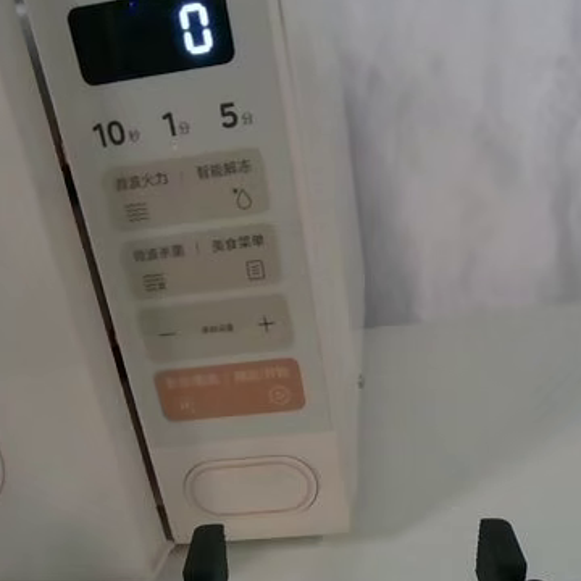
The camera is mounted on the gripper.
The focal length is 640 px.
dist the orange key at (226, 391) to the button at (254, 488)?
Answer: ~4.6 centimetres
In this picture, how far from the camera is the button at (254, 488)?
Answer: ~26.7 centimetres
